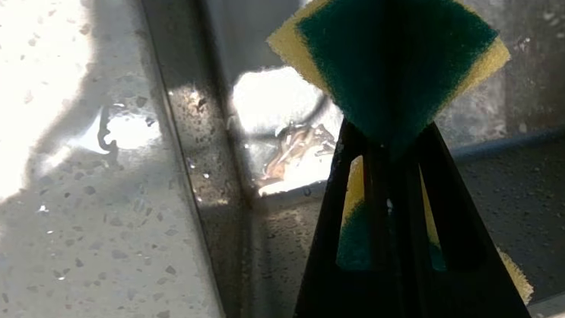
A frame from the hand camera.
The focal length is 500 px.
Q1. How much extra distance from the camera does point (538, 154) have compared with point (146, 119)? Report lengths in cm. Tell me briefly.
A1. Estimated 22.5cm.

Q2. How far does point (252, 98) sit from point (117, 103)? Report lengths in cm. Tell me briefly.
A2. About 22.8cm apart.

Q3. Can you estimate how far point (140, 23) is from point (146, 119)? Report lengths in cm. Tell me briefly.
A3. About 3.4cm.

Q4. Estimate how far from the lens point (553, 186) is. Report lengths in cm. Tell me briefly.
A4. I'd say 35.5cm.

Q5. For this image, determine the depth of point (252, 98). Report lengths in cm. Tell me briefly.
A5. About 40.6cm from the camera.

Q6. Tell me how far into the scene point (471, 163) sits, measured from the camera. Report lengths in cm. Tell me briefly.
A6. I'd say 42.1cm.

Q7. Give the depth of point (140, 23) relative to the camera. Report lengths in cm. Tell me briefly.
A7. Estimated at 18.0cm.

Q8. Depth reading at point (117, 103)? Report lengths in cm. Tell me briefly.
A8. Maybe 18.3cm.

